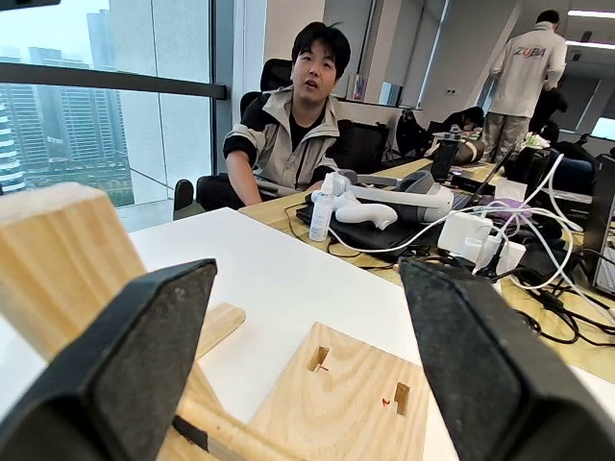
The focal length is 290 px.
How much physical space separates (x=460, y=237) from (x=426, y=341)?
552 mm

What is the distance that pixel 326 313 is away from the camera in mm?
404

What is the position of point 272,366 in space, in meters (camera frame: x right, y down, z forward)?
(-0.038, 0.128, 0.316)

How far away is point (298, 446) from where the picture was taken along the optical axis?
225mm

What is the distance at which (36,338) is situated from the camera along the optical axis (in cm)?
8.9

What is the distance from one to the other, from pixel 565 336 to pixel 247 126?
1.081 m

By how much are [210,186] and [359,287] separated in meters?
0.745

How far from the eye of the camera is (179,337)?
0.254 feet

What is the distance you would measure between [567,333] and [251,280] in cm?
49.5

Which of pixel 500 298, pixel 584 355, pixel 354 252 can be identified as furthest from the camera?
pixel 354 252

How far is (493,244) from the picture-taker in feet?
1.683

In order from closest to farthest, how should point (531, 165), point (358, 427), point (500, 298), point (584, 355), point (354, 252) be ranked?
point (500, 298)
point (358, 427)
point (584, 355)
point (354, 252)
point (531, 165)

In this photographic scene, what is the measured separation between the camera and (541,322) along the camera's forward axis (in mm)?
470

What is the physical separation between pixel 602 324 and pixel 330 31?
3.436ft

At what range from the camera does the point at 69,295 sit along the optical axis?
0.092 meters

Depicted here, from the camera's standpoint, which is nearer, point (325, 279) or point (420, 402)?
point (420, 402)

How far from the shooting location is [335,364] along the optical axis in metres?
0.299

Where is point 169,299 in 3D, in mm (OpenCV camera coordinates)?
(-34, 13, 72)

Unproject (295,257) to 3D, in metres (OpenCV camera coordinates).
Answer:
(-0.021, 0.018, 0.526)

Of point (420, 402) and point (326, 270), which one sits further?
point (326, 270)

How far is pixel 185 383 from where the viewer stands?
0.083 meters

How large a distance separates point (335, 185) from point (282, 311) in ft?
1.343

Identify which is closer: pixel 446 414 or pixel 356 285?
pixel 446 414
